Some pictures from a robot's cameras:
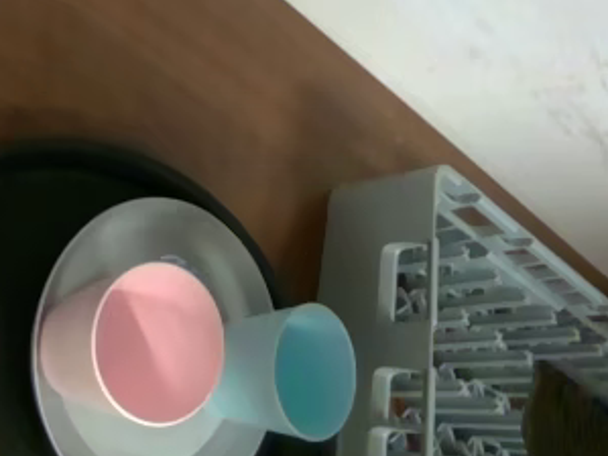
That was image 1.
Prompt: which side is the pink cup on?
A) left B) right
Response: A)

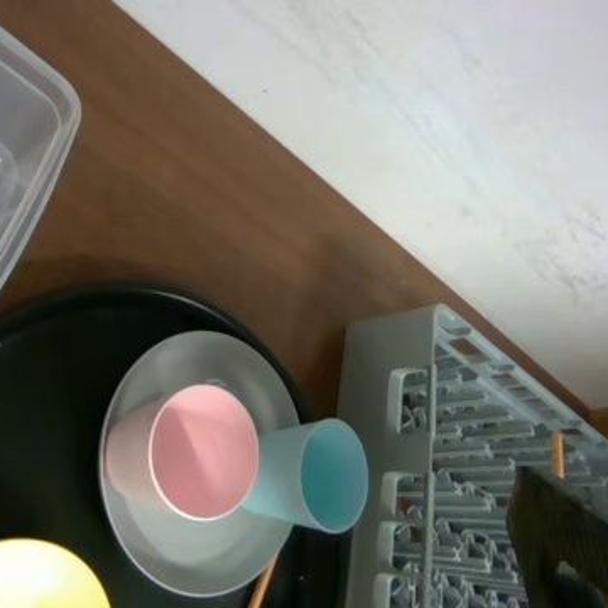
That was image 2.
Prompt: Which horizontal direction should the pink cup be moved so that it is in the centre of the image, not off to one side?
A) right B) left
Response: A)

